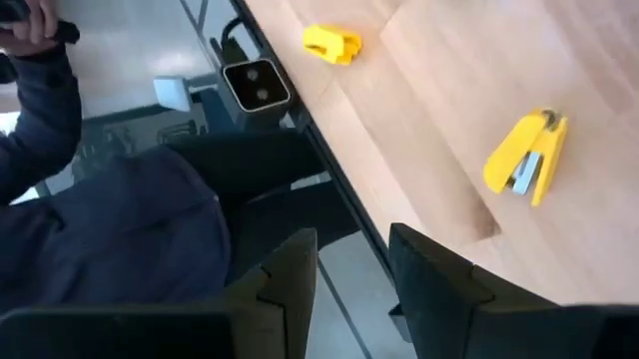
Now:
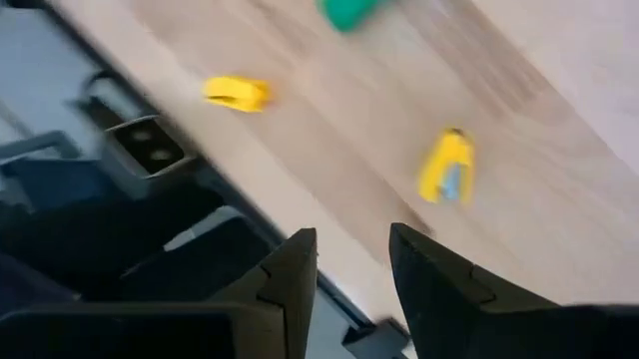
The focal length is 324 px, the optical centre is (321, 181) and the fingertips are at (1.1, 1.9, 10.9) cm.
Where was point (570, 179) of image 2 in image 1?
out of view
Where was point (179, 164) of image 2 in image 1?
[276, 104]
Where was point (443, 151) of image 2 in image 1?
[518, 133]
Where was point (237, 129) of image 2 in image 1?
[328, 80]
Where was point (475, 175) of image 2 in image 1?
[556, 169]
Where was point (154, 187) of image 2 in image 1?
[252, 122]
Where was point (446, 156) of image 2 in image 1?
[522, 141]
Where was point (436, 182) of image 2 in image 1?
[508, 171]
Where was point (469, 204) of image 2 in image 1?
[539, 202]
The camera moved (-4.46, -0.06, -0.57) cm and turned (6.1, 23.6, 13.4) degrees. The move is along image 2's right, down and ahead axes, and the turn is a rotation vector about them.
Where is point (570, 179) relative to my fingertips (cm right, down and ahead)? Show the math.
Same point in image 1: out of view, so can't triangulate
Estimated depth ≈ 16.1 cm
Right of the camera = (x - centre x) · depth / focal length = (570 - 321) · 16.1 / 324 = 12.4 cm
Down from the camera = (y - centre y) · depth / focal length = (179 - 181) · 16.1 / 324 = -0.1 cm
Offset = (right, down, depth) - fingertips = (12.4, -0.1, 16.1) - (1.1, 1.9, 10.9) = (11.3, -2.0, 5.2) cm
Is that point where the fingertips would close? no
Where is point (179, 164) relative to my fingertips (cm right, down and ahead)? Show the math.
Same point in image 1: (276, 104)
Lens distortion: small
Corrected for the turn = (276, 104) rotated by (-6.1, -23.6, -13.4) degrees = (110, 162)
Shift in x = 110 - 179 = -69 px
Pixels from centre = 110 - 321 = -211 px
Depth = (focal length · move right - pixels from centre · move ahead) / shift = (324 · (-4.46) - (-211) · (-0.57)) / (-69) = (-1445.04 - 120.27) / (-69) = -1565.31 / (-69) = 22.7 cm
Right of the camera = (x - centre x) · depth / focal length = (179 - 321) · 22.7 / 324 = -9.9 cm
Down from the camera = (y - centre y) · depth / focal length = (164 - 181) · 22.7 / 324 = -1.2 cm
Offset = (right, down, depth) - fingertips = (-9.9, -1.2, 22.7) - (1.1, 1.9, 10.9) = (-11.0, -3.1, 11.8) cm
Is that point where the fingertips would close? no
